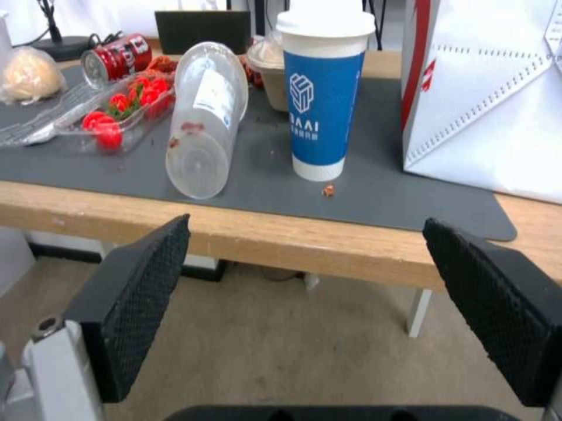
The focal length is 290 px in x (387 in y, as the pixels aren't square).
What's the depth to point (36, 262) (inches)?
54.3 inches.
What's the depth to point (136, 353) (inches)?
3.1 inches.
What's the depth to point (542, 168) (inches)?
10.3 inches.
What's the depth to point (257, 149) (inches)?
14.0 inches.
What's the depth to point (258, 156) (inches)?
13.5 inches.
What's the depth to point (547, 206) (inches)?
10.4 inches.
